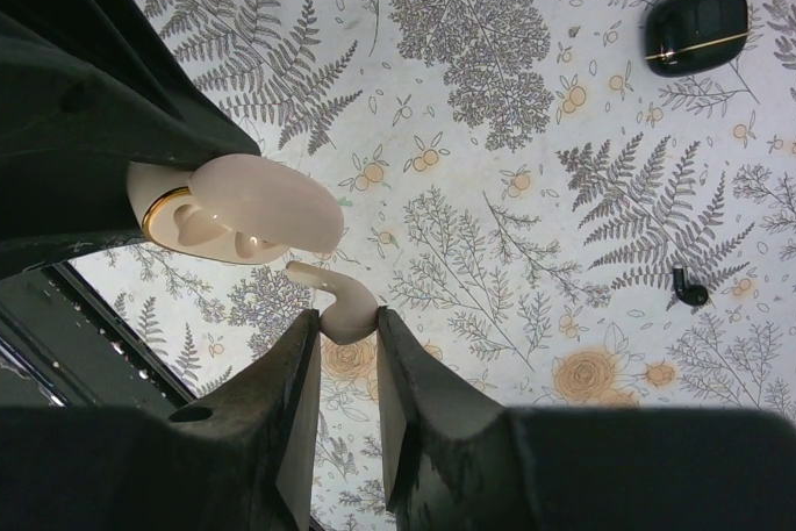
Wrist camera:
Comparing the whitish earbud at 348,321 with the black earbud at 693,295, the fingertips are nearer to the whitish earbud.
